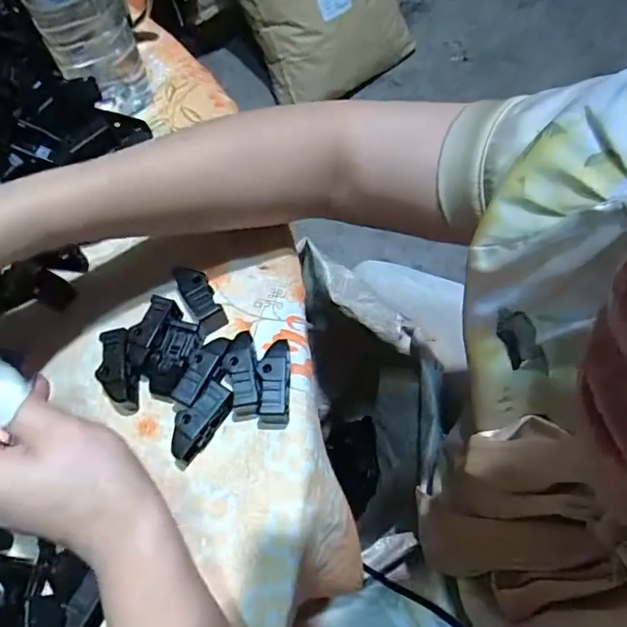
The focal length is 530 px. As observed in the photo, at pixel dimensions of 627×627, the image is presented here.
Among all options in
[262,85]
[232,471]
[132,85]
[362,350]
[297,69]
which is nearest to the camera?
[232,471]

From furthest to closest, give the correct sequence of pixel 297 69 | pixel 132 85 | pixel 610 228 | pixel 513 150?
pixel 297 69
pixel 132 85
pixel 513 150
pixel 610 228

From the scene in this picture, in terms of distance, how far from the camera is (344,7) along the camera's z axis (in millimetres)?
1409

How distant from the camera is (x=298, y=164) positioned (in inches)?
12.88

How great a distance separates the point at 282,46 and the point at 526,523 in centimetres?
143.3

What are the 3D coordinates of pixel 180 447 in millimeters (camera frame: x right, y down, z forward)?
(-76, 77, 307)

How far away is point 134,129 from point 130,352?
201 millimetres

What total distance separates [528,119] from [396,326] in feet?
1.254

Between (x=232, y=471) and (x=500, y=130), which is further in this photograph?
(x=232, y=471)

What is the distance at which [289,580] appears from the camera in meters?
0.289

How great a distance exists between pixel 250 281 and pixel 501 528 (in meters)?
0.229

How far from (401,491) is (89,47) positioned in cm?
67.6

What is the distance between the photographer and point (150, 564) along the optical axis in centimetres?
23.3

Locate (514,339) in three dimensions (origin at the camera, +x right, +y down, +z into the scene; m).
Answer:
(0.118, 0.015, 0.314)

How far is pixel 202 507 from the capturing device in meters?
0.310

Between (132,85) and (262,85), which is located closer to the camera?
(132,85)

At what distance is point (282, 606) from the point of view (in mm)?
284

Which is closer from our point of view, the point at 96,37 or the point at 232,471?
the point at 232,471

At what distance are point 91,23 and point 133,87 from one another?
68mm

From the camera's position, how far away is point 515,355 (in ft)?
1.051

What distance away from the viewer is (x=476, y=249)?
0.920 ft

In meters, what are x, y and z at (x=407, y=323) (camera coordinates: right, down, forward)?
(0.111, 0.011, 0.632)

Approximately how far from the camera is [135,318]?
37.1cm
